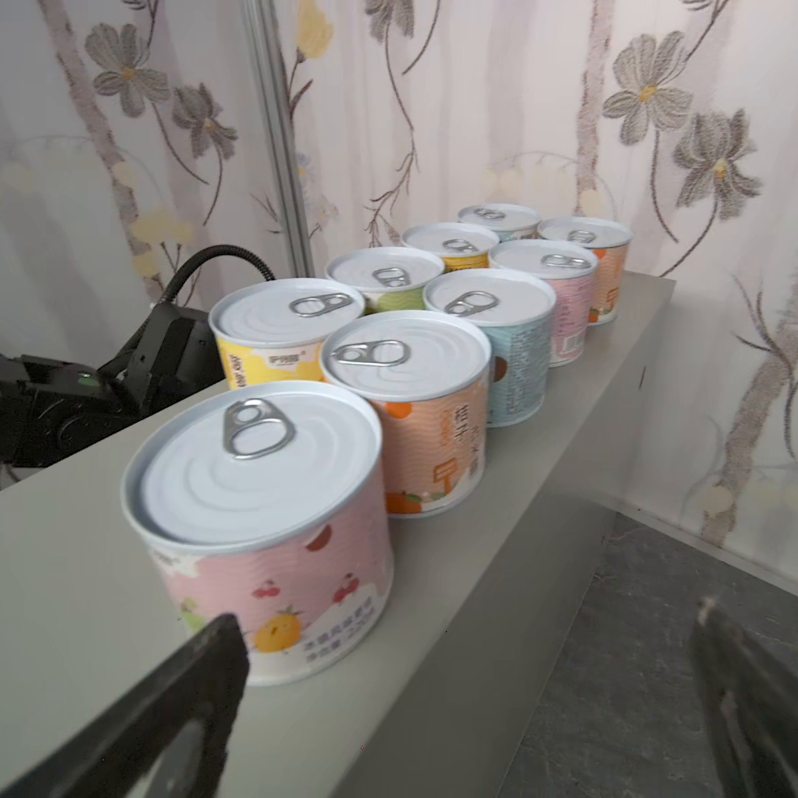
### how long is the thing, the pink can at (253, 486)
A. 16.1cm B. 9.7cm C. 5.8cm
B. 9.7cm

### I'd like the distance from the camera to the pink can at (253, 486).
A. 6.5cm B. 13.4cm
B. 13.4cm

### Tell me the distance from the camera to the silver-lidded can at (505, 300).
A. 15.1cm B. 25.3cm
B. 25.3cm

